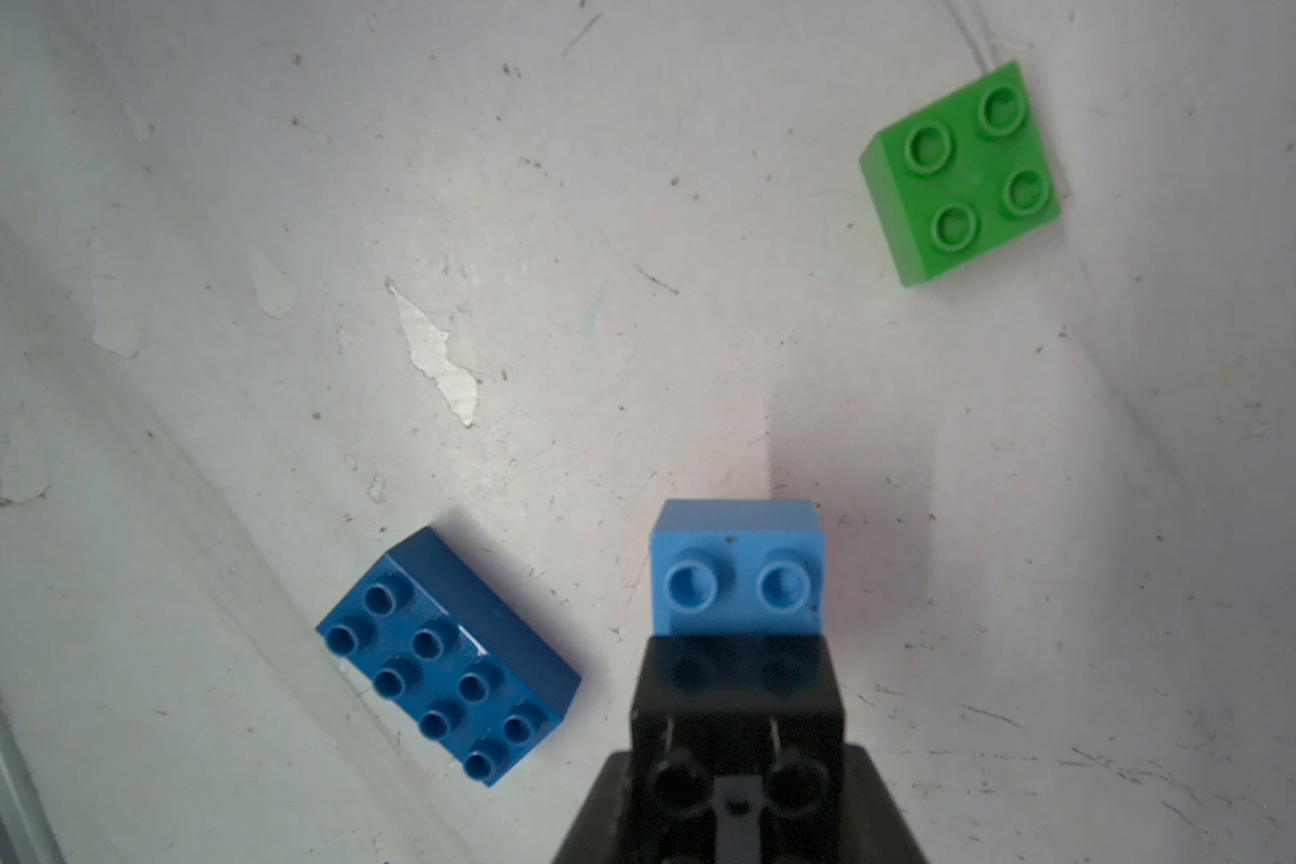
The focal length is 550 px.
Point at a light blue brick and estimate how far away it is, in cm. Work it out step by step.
Position in the image: (737, 556)
Opposite edges: (651, 567), (823, 567)
Size in pixels = 823 - 651 = 172 px
Physical size ≈ 3.1 cm
Distance = focal length × physical size / size in pixels = 550 × 3.1 / 172 = 9.9 cm
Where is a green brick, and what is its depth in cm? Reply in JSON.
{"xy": [954, 167], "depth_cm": 11.9}
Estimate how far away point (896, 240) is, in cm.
13.2
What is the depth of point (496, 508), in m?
0.159
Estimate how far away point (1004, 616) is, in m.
0.162
